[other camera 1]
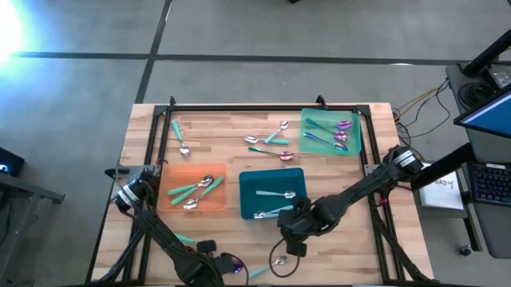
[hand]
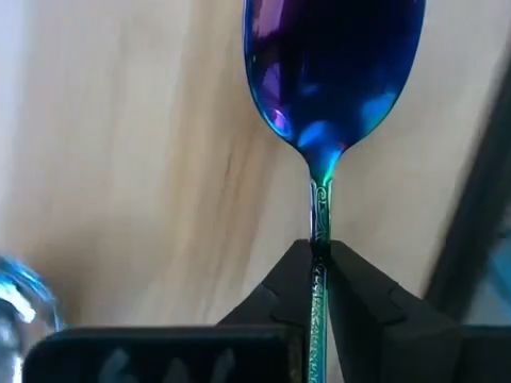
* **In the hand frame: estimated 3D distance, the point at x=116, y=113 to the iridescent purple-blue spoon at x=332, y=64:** 2.6in.
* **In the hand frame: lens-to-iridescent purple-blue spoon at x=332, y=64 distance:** 3.3in.
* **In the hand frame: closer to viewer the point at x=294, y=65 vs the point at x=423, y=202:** The point at x=294, y=65.
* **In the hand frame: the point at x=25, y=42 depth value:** 4.2in.
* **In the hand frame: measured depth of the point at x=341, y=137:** 3.6in.
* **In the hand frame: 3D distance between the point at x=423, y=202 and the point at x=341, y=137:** 1.8in.
